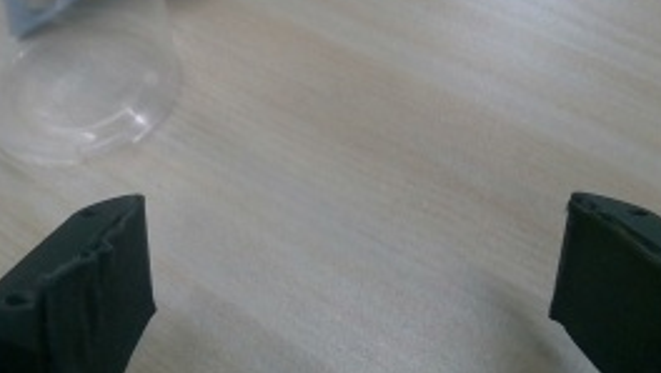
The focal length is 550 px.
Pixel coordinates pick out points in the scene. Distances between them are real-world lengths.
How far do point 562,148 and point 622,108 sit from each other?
0.88 inches

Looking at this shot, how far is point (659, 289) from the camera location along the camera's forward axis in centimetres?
7.1

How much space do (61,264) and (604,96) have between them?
135 mm

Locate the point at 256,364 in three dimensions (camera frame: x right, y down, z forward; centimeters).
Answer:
(-1.5, 3.5, 10.6)

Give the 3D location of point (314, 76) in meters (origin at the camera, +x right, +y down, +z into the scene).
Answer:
(-0.004, -0.029, 0.144)

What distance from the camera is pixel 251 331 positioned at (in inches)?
4.30

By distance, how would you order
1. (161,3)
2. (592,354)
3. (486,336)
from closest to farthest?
1. (592,354)
2. (486,336)
3. (161,3)

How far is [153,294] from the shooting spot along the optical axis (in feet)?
0.368

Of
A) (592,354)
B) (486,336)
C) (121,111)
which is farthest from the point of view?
(121,111)

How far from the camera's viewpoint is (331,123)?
0.447 feet

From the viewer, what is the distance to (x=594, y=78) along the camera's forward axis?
147 mm

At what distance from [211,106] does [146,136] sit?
0.018 meters

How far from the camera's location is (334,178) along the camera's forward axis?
0.128 m

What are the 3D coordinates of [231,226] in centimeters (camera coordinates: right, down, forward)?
(-2.2, 0.9, 12.1)

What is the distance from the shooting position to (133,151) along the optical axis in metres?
0.130

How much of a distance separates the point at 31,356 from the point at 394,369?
68 millimetres

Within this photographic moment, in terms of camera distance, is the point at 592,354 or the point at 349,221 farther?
the point at 349,221

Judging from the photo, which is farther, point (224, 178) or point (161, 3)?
point (161, 3)

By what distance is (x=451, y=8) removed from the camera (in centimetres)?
15.9

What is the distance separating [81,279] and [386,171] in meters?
0.078

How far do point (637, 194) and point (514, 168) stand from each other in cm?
2.8

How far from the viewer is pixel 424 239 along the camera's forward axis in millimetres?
121

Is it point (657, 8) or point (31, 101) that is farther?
point (657, 8)
